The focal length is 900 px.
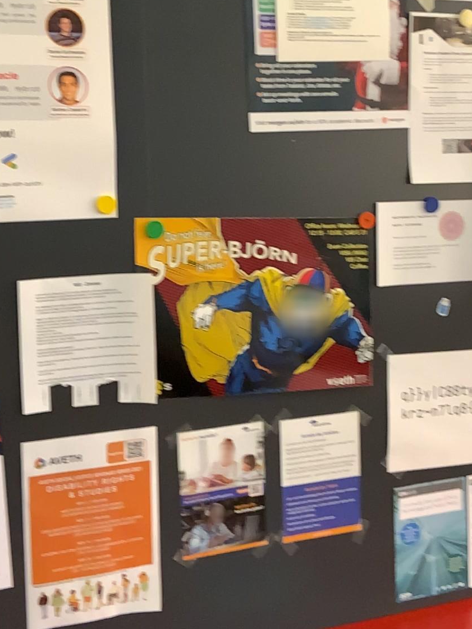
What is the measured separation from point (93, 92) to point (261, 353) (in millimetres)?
505

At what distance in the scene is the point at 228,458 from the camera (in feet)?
4.98

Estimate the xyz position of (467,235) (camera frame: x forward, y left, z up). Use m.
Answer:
(1.61, -0.42, 0.14)

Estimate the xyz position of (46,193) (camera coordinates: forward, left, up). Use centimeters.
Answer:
(135, 29, 18)

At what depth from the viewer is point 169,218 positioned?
143 centimetres

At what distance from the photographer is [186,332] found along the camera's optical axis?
1.46m

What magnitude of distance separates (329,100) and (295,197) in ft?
0.57

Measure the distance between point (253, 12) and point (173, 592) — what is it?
957 millimetres

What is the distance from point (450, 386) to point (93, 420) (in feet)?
2.13

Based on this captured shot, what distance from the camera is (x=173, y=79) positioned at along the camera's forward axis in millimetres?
1396

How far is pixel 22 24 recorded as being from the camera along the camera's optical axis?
1298 mm

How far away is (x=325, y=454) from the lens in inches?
61.9

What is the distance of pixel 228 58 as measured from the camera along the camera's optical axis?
142 cm

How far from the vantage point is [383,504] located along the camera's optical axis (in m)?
1.63

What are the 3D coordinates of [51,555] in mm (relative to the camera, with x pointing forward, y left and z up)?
(1437, 286, -371)

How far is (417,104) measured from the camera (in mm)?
1537

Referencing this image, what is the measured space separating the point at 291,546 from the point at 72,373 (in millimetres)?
494
